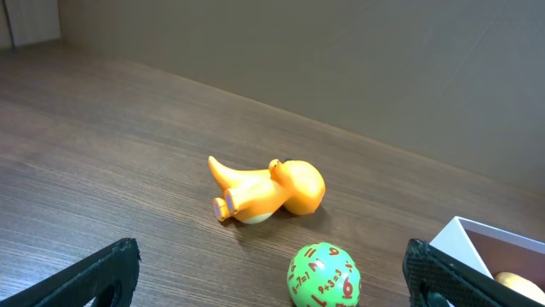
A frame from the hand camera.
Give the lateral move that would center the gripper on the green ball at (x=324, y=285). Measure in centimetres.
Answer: right 4.2
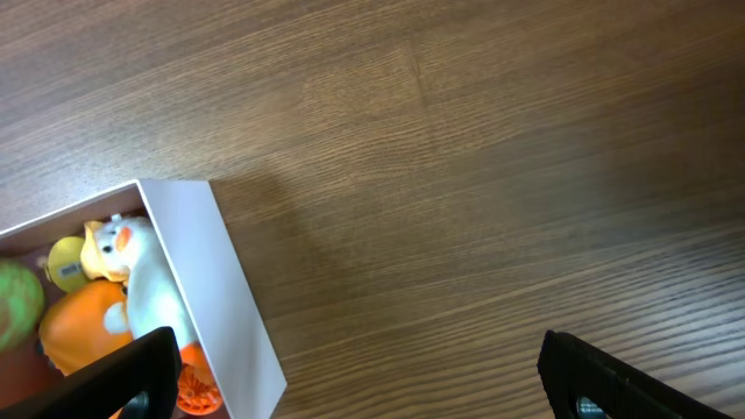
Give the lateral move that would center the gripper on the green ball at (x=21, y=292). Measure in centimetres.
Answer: left 24.5
